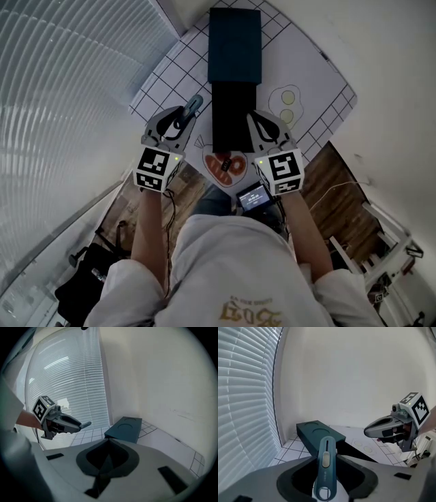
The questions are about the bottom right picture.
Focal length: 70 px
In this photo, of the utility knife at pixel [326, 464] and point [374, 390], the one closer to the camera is the utility knife at pixel [326, 464].
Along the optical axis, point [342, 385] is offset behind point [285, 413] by 0.185 m.
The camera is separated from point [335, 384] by 0.491 m.
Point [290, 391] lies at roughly 0.341 m from the camera.
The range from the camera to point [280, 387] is 0.252 m.
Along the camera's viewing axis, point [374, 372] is 0.459 m out.
